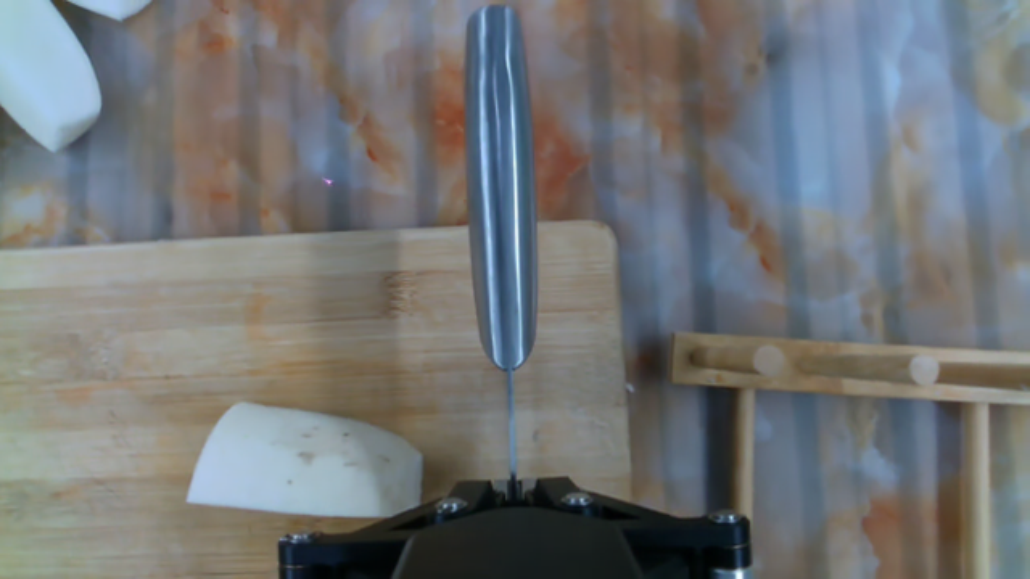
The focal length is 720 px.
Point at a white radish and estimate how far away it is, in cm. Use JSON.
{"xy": [306, 462], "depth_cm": 27.0}
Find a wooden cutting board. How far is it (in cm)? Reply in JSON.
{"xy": [193, 322], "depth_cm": 30.9}
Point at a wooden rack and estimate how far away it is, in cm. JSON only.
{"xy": [853, 367], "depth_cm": 29.8}
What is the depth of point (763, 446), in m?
0.31
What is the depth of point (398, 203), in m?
0.33
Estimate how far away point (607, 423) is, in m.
0.30
